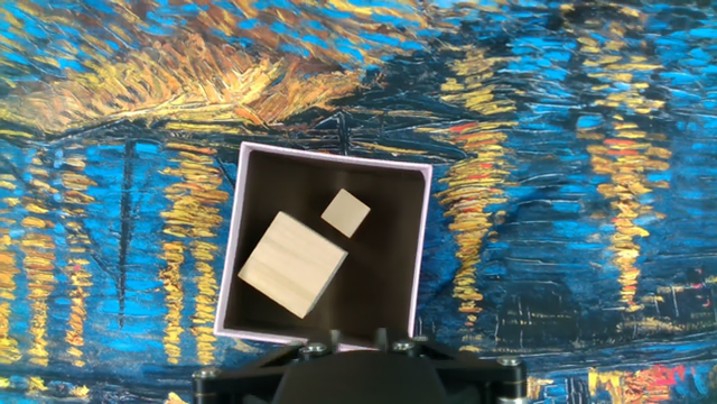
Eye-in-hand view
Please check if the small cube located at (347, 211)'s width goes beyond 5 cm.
No.
